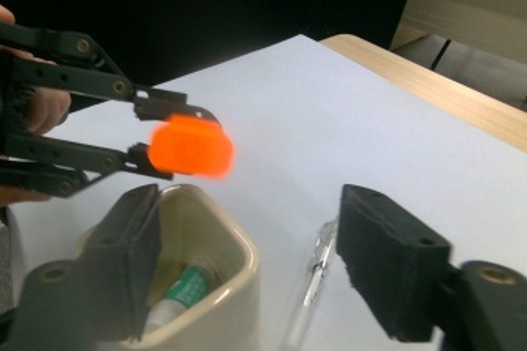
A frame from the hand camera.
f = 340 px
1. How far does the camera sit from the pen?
27.3cm
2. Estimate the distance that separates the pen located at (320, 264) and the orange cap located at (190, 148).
17.5cm
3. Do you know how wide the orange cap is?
2.6cm
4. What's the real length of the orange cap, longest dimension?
3.6cm
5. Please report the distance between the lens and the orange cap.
14.7cm
